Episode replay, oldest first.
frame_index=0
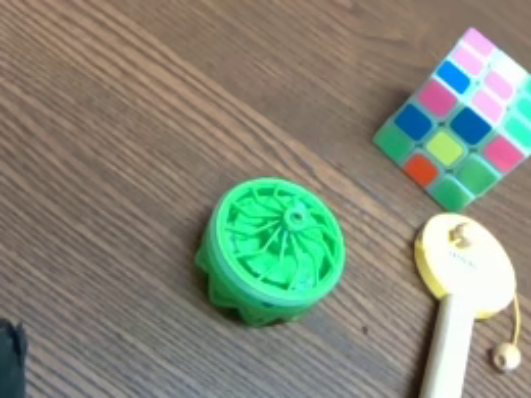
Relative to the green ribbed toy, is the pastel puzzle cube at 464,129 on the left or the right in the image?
right
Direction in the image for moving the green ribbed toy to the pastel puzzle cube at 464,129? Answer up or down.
up
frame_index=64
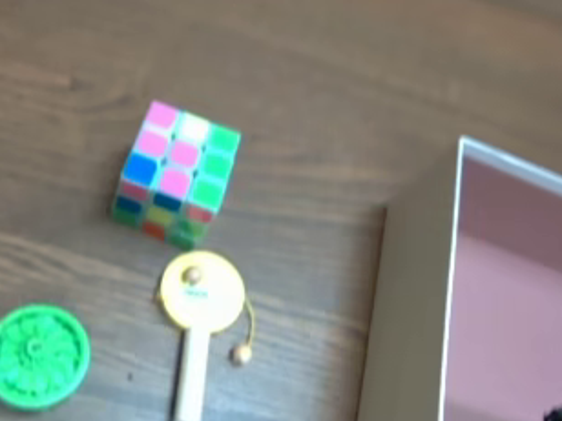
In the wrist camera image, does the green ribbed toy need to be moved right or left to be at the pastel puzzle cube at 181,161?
right
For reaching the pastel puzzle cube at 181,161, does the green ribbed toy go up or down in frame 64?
up
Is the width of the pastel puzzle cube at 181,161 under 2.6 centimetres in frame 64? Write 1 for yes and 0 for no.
0
